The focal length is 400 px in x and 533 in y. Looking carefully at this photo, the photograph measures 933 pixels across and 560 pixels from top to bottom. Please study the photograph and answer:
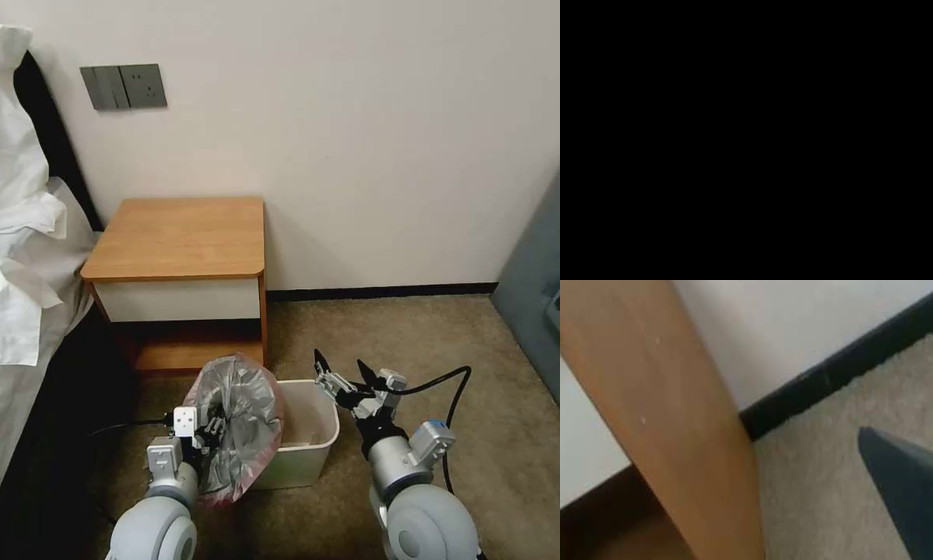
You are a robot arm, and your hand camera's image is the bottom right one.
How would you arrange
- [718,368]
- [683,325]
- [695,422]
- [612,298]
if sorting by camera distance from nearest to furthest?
1. [612,298]
2. [695,422]
3. [683,325]
4. [718,368]

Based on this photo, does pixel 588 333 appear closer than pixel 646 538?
Yes

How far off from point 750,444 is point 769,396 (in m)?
0.076

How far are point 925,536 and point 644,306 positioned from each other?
45.0 cm

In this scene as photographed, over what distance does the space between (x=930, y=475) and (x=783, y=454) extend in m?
0.631

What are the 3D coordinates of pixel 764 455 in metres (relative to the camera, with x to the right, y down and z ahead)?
(0.029, 0.047, 0.754)

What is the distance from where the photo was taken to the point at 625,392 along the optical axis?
38.0 centimetres

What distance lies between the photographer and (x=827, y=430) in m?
0.715

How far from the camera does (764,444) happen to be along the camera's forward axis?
0.770 metres

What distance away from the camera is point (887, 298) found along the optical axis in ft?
2.277

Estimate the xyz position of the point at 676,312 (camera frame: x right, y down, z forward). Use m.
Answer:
(-0.107, -0.123, 0.607)

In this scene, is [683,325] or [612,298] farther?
[683,325]

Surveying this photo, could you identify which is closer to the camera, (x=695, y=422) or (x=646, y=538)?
(x=695, y=422)

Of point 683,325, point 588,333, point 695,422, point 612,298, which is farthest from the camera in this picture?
point 683,325

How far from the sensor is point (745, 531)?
582 mm

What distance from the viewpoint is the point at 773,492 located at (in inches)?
27.34

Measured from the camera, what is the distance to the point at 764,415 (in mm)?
768

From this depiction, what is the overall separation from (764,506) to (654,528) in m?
0.185

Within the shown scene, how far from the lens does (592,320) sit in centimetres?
36.2

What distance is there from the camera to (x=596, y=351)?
13.86 inches

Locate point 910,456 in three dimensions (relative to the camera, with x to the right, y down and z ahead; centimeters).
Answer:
(4.0, 0.7, 11.0)

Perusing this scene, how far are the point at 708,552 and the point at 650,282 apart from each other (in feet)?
0.945

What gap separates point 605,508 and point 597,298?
1.475ft
